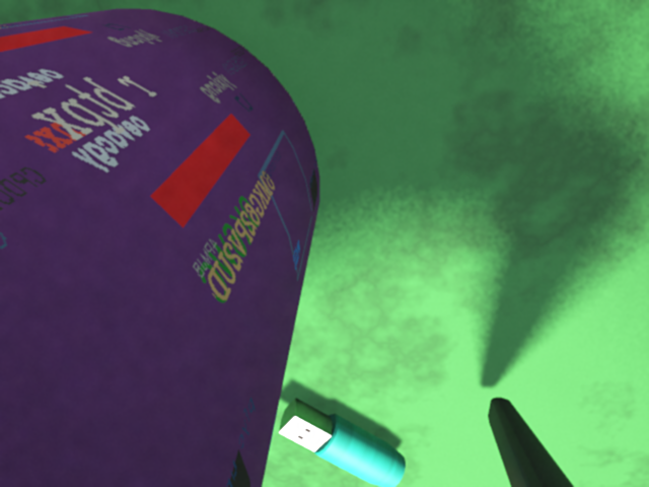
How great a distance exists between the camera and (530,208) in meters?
0.103

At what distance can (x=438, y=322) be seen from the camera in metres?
0.119

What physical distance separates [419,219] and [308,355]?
1.89 inches

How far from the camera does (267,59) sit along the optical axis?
0.303 ft

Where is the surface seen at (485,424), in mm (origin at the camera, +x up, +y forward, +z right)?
(-51, 135, 45)

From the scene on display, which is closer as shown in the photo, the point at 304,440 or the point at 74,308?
the point at 74,308

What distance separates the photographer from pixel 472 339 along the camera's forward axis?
4.77 inches

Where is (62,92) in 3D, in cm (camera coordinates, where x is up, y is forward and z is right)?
(1.3, 4.2, -2.3)

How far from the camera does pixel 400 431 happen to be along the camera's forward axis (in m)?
0.139

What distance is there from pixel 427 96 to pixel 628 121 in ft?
0.127

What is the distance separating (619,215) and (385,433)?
0.084 metres

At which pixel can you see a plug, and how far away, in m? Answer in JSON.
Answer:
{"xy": [343, 443], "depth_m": 0.129}

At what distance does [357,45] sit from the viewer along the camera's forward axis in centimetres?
9.0

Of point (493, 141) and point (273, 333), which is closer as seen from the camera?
point (273, 333)

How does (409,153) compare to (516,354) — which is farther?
(516,354)

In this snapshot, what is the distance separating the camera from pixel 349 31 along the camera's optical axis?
89 mm

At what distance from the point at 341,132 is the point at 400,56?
1.8 cm

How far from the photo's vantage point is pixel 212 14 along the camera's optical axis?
0.293ft
